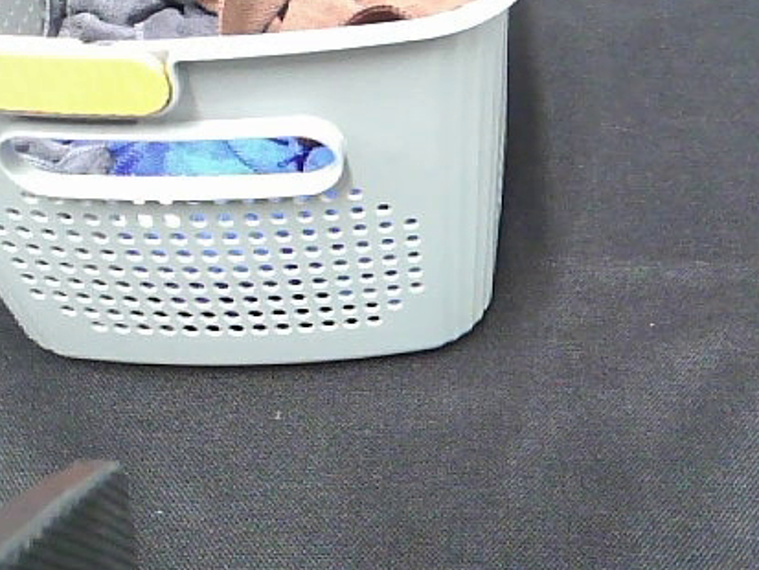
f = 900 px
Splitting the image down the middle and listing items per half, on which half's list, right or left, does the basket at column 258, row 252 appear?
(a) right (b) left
b
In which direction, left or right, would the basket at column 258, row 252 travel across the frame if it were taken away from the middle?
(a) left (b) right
a
